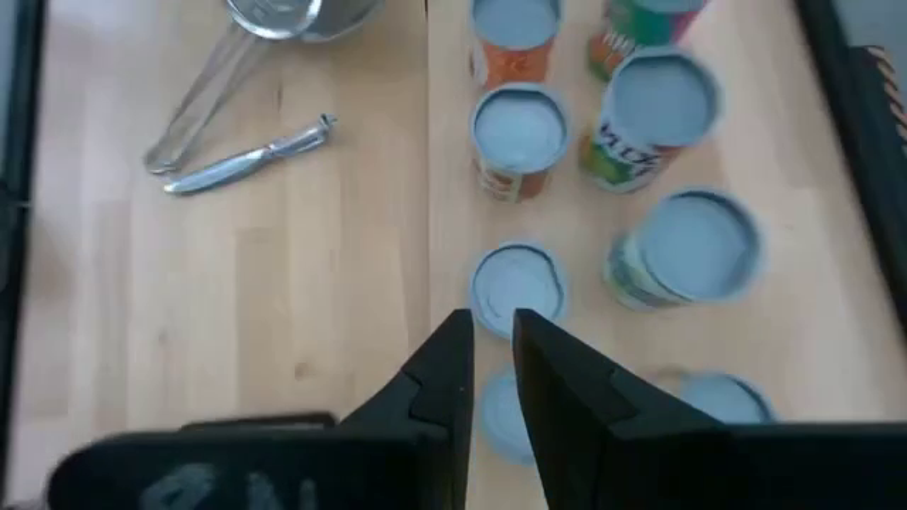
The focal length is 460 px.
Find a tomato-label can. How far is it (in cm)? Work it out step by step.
Pixel: (515, 23)
Edges: (474, 45), (551, 45)
Size in pixels = 551 - 474 = 77 px
Physical size ≈ 5.3 cm
Depth = focal length * physical size / size in pixels = 460 * 5.3 / 77 = 31.7 cm
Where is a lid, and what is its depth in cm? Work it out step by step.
Pixel: (700, 240)
Edges: (641, 245), (761, 245)
Size in pixels = 761 - 641 = 120 px
Physical size ≈ 6.4 cm
Depth = focal length * physical size / size in pixels = 460 * 6.4 / 120 = 24.5 cm
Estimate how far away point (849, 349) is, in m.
0.35
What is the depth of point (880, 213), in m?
0.36
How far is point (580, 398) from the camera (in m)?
0.07
